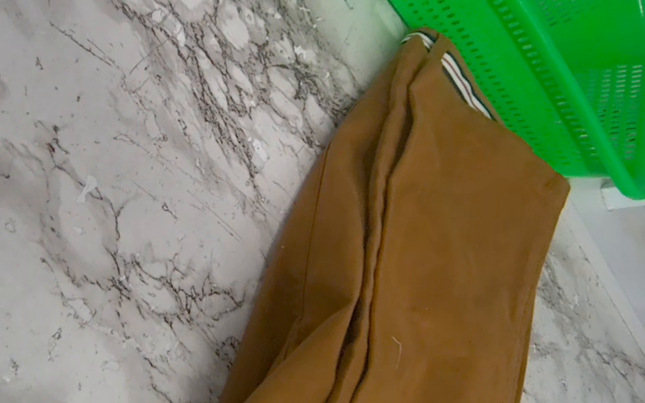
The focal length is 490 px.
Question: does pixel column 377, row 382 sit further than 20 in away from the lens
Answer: No.

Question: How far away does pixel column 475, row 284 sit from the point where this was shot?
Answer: That's 16 in.

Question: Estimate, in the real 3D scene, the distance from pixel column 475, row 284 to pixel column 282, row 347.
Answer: Somewhere around 7 in.

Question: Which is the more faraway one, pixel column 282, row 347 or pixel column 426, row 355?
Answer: Looks like pixel column 426, row 355.

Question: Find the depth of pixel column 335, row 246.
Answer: Close to 12 in.

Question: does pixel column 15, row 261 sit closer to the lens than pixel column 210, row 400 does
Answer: Yes.

